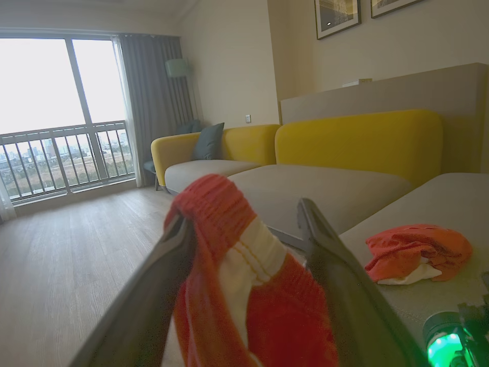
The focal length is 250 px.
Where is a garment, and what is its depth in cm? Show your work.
Location: (406, 243)
Endpoints: (372, 253), (471, 251)
Size in pixels = √((471 - 372)² + (253 - 251)²) = 99 px
Real size ≈ 19.6 cm
Distance from the camera = focal length · real size / size in pixels = 250 · 19.6 / 99 = 49.5 cm
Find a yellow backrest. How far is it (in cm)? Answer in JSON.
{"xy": [388, 141], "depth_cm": 136.9}
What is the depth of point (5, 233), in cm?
229.4
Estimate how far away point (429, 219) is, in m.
0.739
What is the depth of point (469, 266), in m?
0.501
